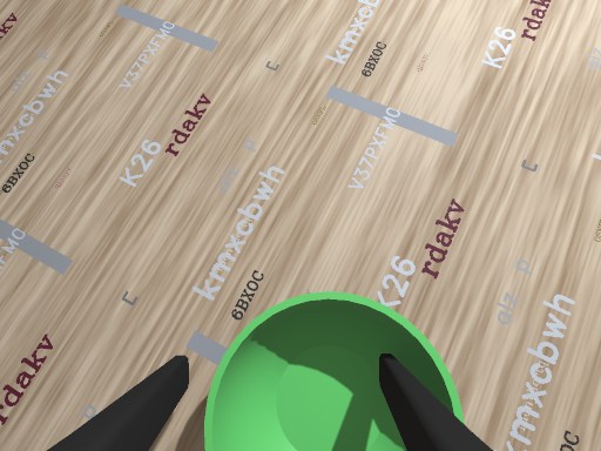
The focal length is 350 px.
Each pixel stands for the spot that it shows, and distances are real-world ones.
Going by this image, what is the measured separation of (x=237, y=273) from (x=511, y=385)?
0.141 meters

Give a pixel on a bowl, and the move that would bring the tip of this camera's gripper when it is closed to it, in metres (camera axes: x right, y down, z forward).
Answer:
(318, 377), offset (0.016, 0.008, 0.012)

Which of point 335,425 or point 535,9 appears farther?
point 535,9

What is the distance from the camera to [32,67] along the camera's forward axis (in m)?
0.229

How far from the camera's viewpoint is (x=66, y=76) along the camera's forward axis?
0.737ft

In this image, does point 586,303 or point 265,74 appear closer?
point 586,303

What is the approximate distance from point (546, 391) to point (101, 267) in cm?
23.0

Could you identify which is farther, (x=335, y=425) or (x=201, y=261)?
(x=201, y=261)

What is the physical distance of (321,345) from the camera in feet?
0.544

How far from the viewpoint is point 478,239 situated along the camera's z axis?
0.587 feet

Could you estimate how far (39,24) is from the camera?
0.238 metres

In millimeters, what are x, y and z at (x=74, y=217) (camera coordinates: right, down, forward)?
(-129, -4, 197)

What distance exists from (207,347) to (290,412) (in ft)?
0.168

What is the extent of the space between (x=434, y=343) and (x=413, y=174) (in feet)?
0.291

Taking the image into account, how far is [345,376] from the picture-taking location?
162 millimetres

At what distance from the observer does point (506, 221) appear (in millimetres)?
180

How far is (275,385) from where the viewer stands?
16.1 cm

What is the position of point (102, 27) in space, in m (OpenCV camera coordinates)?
(-0.134, -0.134, 0.234)
